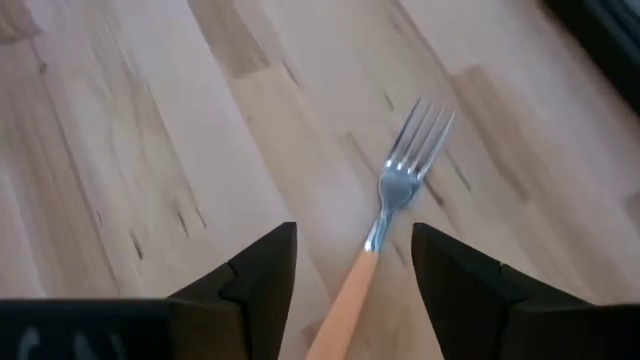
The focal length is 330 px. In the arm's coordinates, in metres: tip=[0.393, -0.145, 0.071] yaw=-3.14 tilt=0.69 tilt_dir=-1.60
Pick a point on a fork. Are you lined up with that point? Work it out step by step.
Fork: at (416, 146)
Spot straight below the gripper: (339, 258)
Offset right in the picture: about 0.046 m
Offset up in the picture: about 0.065 m
Picture right, in the arm's axes = (cos(yaw), sin(yaw)) = (cos(-3.14), sin(-3.14)) = (-1.000, -0.002)
Picture up, in the arm's axes = (-sin(yaw), cos(yaw)) = (0.002, -1.000)
Move = offset right * picture right + offset up * picture up = 0.046 * (-1.000, -0.002) + 0.065 * (0.002, -1.000) = (-0.046, -0.065) m
Target = tip + move = (0.393, -0.145) + (-0.046, -0.065) = (0.347, -0.210) m
Length of the move = sqrt((-0.046)^2 + (-0.065)^2) = 0.080 m
Lined up (within 0.02 m)? 0.080 >= 0.02, so no
